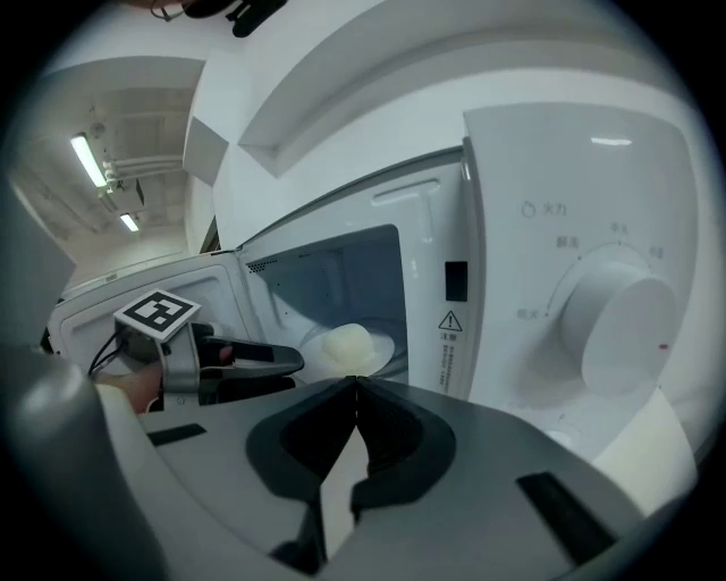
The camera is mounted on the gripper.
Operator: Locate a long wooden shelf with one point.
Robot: No long wooden shelf in this image
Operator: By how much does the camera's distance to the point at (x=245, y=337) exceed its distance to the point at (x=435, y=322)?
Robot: 171 millimeters
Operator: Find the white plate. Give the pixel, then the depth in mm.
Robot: (x=383, y=347), 251 millimeters
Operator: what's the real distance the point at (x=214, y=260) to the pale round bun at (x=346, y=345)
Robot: 252 millimeters
